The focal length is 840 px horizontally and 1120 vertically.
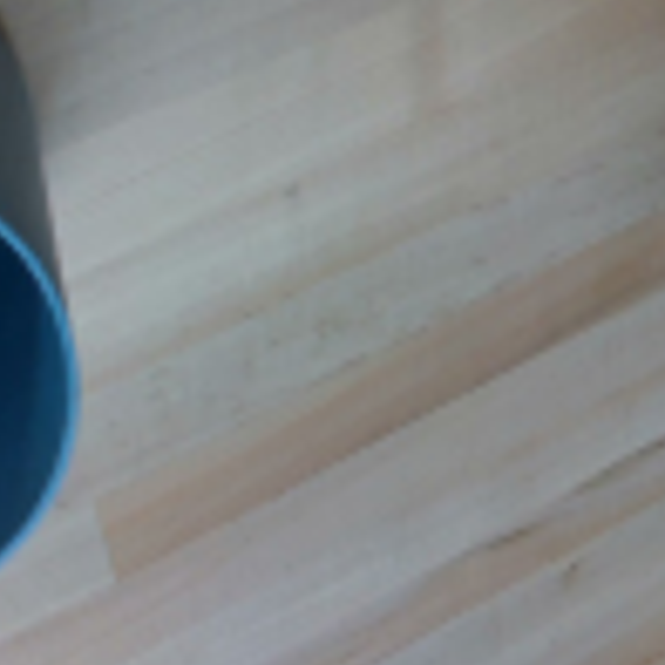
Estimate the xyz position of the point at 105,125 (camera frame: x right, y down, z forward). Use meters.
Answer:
(-0.074, -0.050, 0.269)

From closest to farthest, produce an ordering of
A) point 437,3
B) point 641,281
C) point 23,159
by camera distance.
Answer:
point 23,159, point 437,3, point 641,281

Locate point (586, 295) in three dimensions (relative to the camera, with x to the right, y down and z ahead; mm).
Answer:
(114, -13, 383)

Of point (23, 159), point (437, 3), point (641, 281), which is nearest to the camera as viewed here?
point (23, 159)

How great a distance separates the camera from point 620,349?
16.00 inches

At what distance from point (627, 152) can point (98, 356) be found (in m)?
0.23

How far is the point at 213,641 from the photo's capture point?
0.38 metres

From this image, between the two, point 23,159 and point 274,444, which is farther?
point 274,444

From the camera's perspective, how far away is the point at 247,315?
318 mm

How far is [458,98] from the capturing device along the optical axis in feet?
1.04

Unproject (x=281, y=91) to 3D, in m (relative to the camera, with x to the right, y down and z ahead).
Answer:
(-0.018, -0.063, 0.288)

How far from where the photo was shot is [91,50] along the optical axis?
258 millimetres

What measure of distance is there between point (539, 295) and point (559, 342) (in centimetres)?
2.6

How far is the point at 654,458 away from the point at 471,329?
145mm

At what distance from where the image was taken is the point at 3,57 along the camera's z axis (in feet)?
0.75

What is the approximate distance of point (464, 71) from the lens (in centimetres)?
31.3

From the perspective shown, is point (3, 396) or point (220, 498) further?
point (220, 498)

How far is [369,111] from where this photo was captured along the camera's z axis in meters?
0.30

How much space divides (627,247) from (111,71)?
9.31 inches

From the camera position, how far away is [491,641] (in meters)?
0.46

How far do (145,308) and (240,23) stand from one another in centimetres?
8.4

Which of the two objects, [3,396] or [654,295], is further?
[654,295]

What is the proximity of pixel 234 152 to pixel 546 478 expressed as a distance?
0.714ft
